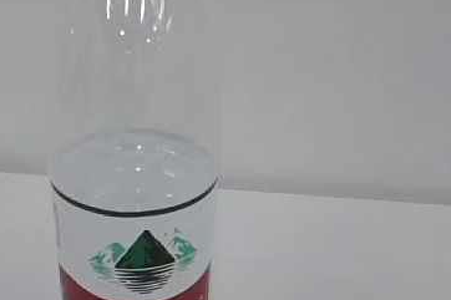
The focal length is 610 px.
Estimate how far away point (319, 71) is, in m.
0.417
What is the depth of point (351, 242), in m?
0.402
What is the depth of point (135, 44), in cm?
19.1
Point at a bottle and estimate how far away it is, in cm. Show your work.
Position in the image: (136, 123)
Endpoints: (53, 186), (213, 191)
Size in the image = sqrt((213 - 53)^2 + (191 - 186)^2) = 160 px
Real size ≈ 5.7 cm
Depth = focal length * real size / size in the image = 610 * 5.7 / 160 = 21.7 cm
